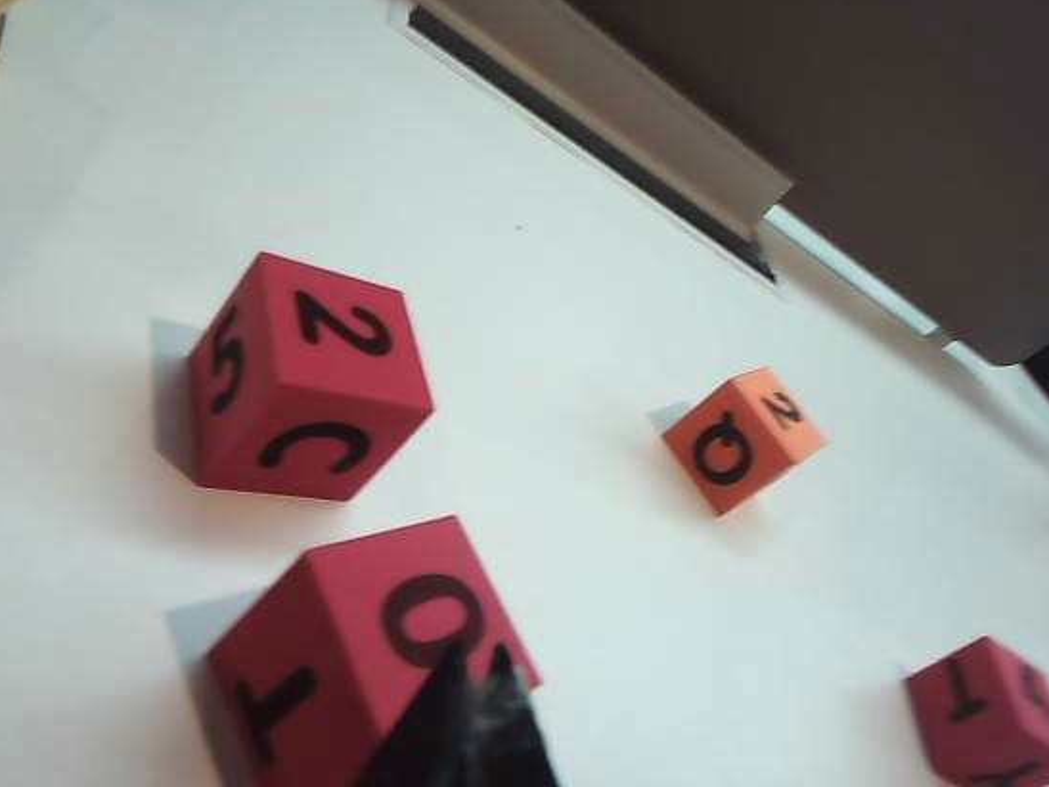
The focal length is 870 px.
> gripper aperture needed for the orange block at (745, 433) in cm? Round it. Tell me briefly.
Just about 7 centimeters.
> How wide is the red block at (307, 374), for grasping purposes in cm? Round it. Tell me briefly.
Best guess: 8 centimeters.
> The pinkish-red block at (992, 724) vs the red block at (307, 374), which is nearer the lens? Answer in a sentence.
The closer one is the red block.
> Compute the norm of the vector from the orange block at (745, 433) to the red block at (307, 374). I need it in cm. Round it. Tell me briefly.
About 25 centimeters apart.
